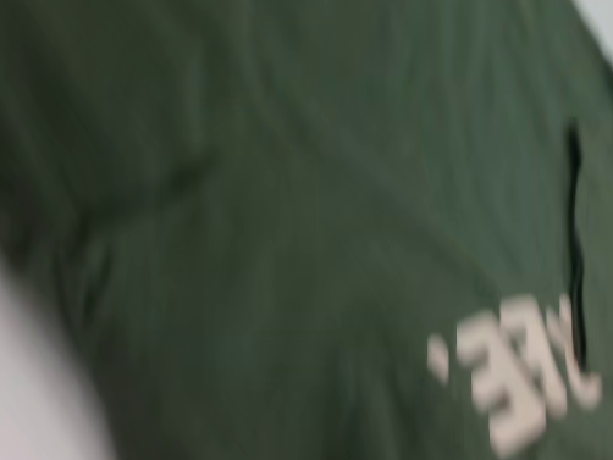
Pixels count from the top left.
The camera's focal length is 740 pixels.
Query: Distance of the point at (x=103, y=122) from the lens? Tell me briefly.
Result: Roughly 22.9 cm.
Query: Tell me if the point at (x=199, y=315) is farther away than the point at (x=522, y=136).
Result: no
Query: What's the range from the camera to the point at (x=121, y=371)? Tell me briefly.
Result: Estimated at 20.7 cm.
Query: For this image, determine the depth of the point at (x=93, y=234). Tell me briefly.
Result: Roughly 21.4 cm from the viewpoint.
